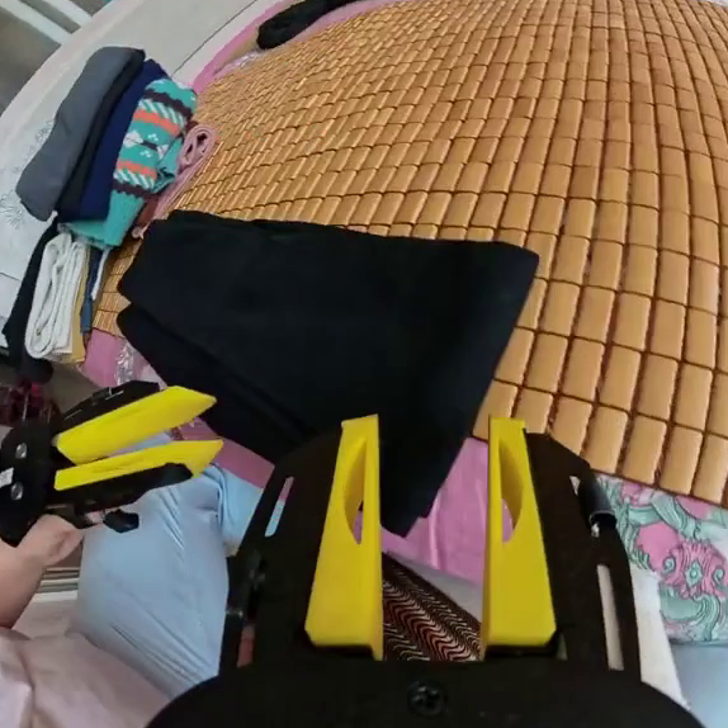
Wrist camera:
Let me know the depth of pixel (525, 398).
About 8.0 inches
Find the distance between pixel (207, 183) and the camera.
About 21.6 inches
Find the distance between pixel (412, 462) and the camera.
About 8.6 inches
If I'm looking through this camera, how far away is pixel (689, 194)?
About 7.0 inches
